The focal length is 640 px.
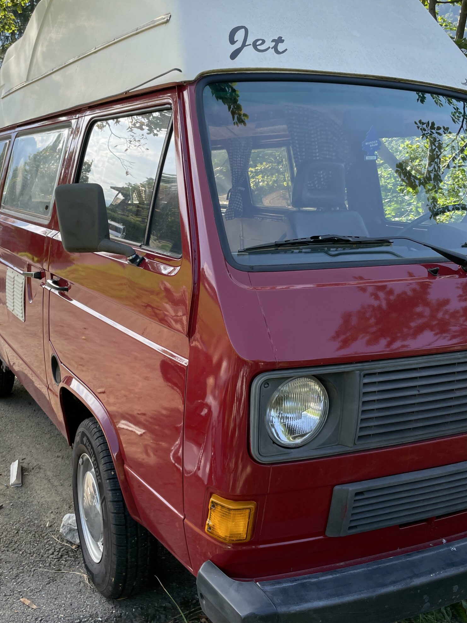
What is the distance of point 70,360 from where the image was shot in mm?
3142

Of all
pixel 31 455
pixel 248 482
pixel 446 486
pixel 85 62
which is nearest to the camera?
pixel 248 482

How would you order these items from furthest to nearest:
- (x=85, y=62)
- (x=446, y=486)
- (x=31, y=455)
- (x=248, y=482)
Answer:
(x=31, y=455) → (x=85, y=62) → (x=446, y=486) → (x=248, y=482)

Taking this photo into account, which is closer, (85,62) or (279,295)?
(279,295)

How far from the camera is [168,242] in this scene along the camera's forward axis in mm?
2348

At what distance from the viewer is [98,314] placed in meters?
2.78

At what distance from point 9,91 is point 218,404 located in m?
4.04

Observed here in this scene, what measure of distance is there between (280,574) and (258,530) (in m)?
0.19

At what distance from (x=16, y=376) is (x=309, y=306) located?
3.54 meters

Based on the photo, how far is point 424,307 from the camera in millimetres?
2116

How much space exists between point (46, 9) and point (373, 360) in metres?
3.35

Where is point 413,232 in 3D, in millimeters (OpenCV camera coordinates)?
(702, -307, 2503)

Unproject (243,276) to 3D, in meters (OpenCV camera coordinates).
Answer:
(0.03, -0.11, 2.03)

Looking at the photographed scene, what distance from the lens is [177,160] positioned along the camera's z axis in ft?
7.70

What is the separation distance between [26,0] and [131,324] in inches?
521

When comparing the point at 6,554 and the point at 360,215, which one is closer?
the point at 360,215

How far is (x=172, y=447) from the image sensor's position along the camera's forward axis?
2.17m

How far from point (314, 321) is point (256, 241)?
1.34 feet

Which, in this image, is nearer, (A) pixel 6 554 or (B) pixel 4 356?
(A) pixel 6 554

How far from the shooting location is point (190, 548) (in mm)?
2156

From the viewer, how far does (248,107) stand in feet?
7.89

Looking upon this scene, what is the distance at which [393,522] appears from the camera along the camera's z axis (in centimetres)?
215

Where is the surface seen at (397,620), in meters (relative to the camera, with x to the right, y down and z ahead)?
(0.52, 0.98, 2.07)
